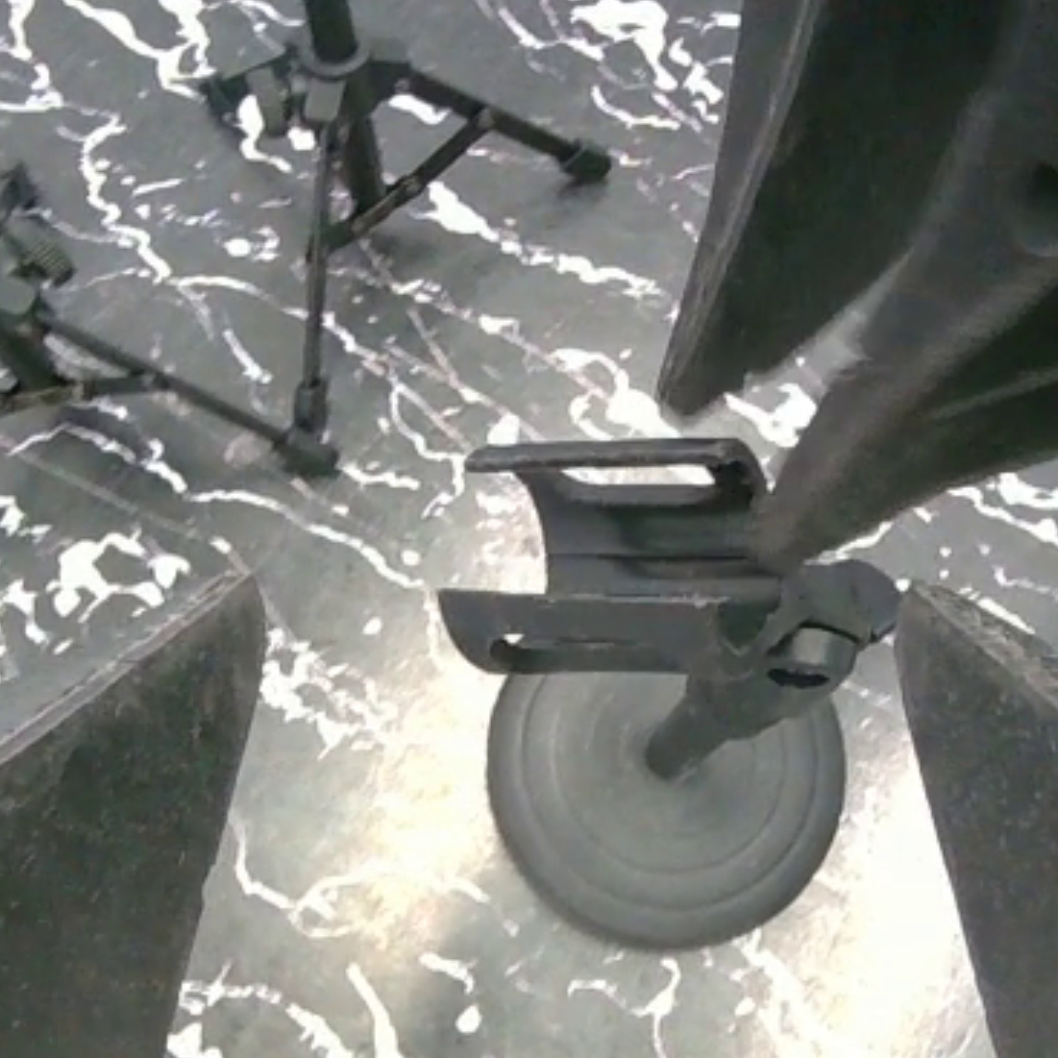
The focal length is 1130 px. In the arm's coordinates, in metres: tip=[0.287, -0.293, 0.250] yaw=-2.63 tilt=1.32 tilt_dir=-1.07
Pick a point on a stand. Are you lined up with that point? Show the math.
Stand: at (667, 742)
Spot straight below the gripper: (546, 837)
Error right in the image ≈ 0.035 m
Error up in the image ≈ 0.024 m
Image right, in the arm's axes = (cos(yaw), sin(yaw)) = (cos(-2.63), sin(-2.63)) = (-0.872, -0.490)
Image up, in the arm's axes = (-sin(yaw), cos(yaw)) = (0.490, -0.872)
Move = error right × image right + error up × image up = 0.035 × (-0.872, -0.490) + 0.024 × (0.490, -0.872) = (-0.019, -0.038) m
Target = tip + move = (0.287, -0.293) + (-0.019, -0.038) = (0.268, -0.331) m
Length of the move = √((-0.019)² + (-0.038)²) = 0.042 m
Lined up (within 0.02 m)? 0.042 ≥ 0.02, so no
